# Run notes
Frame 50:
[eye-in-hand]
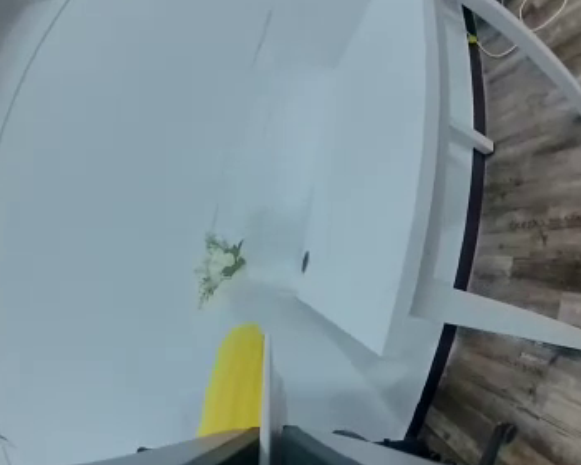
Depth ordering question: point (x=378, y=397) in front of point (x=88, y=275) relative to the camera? no
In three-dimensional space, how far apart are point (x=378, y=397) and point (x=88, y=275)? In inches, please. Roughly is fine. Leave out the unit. 50
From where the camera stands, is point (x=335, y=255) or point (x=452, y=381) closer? point (x=335, y=255)
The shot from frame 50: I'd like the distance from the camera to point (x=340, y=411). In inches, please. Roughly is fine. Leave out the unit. 33
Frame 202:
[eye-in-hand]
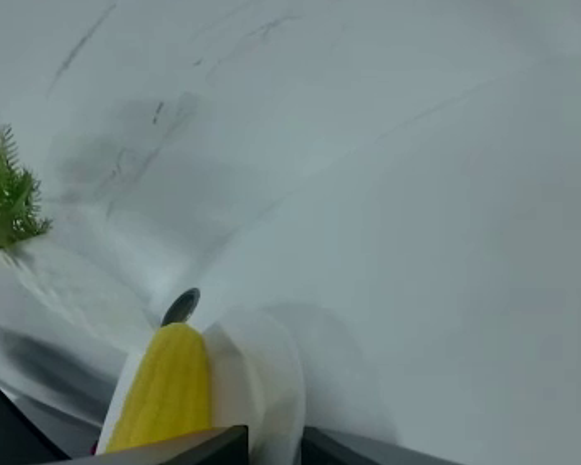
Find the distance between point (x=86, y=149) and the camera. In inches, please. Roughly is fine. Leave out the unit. 11
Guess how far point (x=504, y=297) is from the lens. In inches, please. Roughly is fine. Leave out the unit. 4
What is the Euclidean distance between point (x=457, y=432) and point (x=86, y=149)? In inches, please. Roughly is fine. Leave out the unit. 17
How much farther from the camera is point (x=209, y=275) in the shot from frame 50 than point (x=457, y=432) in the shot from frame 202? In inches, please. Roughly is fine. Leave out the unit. 24
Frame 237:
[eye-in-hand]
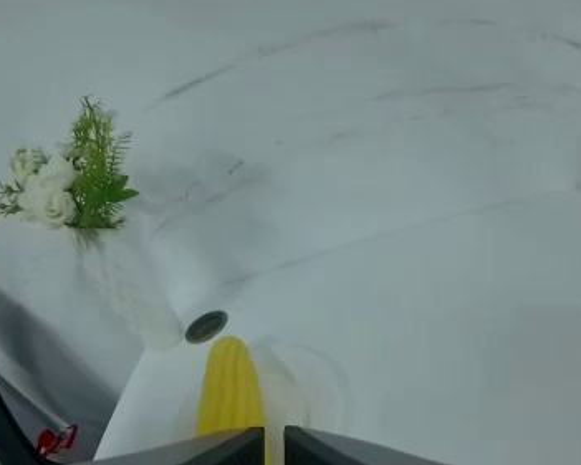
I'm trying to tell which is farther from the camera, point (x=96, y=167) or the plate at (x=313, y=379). point (x=96, y=167)
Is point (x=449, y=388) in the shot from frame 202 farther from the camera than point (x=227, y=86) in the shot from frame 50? no
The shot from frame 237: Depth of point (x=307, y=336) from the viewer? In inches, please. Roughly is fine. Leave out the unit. 10
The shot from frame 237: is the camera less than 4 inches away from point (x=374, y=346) no
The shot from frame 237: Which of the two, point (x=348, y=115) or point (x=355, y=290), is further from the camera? point (x=348, y=115)
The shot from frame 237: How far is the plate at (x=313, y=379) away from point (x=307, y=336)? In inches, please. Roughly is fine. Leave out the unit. 2
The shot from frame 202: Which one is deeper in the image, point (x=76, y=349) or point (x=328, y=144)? point (x=76, y=349)
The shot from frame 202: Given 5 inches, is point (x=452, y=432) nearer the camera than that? yes
